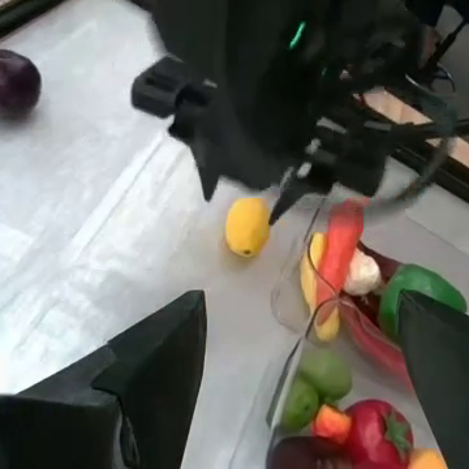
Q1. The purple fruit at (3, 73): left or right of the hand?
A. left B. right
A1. A.

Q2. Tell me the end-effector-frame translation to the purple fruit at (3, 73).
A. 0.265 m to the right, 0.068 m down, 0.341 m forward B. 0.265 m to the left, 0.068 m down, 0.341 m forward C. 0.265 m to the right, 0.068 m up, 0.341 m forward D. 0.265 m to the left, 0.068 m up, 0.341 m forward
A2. D.

